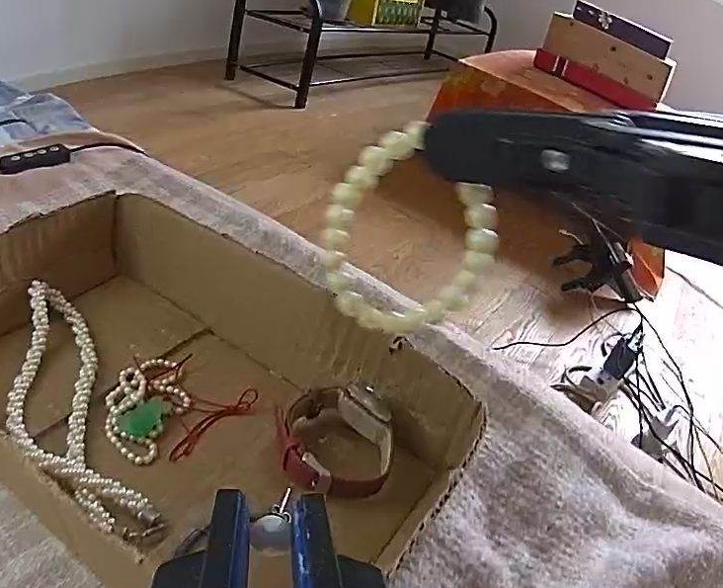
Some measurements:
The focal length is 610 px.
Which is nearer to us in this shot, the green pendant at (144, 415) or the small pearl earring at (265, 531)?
small pearl earring
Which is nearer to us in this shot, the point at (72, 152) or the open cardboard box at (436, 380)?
open cardboard box at (436, 380)
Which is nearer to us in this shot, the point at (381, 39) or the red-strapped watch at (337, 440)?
red-strapped watch at (337, 440)
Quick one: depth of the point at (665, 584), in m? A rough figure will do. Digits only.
0.28
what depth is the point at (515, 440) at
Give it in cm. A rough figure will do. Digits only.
35
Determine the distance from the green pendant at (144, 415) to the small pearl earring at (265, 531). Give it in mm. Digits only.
193
